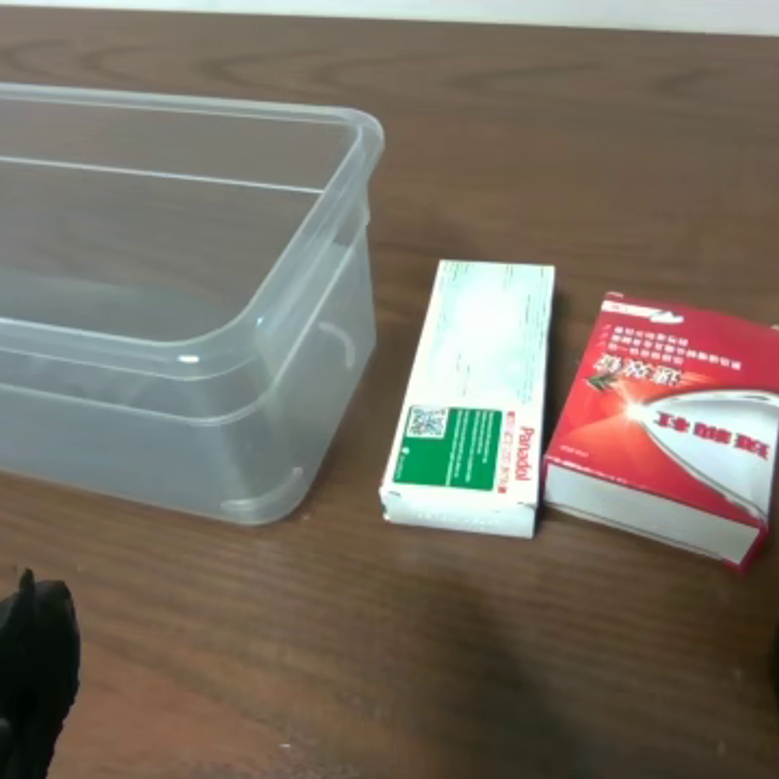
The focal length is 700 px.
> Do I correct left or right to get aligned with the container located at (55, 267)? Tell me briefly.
My answer: left.
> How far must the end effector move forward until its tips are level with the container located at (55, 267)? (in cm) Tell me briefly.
Around 28.2 centimeters to go.
